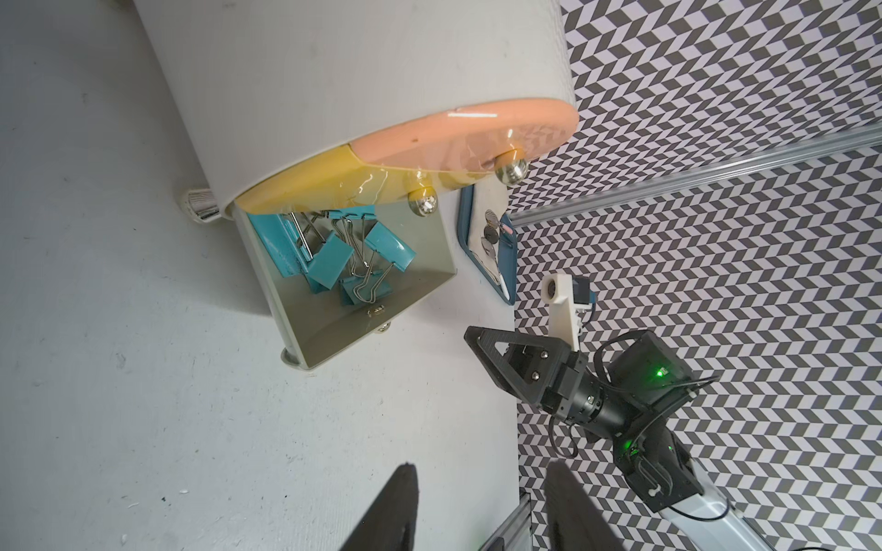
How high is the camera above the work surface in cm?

27.0 centimetres

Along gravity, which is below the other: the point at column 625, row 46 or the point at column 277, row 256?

the point at column 277, row 256

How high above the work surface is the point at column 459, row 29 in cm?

22.6 centimetres

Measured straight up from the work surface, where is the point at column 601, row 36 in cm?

28.5 centimetres

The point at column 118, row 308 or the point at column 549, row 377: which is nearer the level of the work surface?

the point at column 118, row 308

